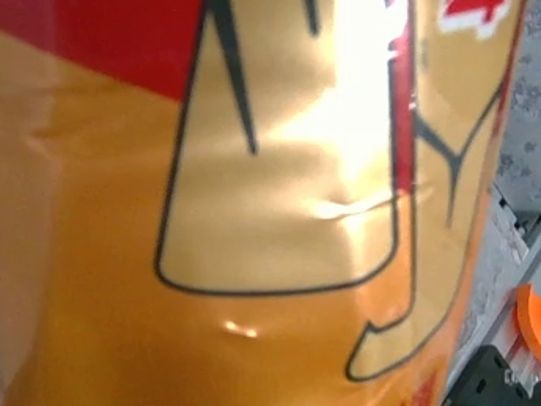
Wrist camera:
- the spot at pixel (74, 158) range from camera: 4.5 cm
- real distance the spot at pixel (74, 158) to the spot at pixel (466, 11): 3.4 cm
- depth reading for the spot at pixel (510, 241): 66.0 cm
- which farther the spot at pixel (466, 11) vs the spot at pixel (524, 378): the spot at pixel (524, 378)
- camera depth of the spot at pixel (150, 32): 4.2 cm
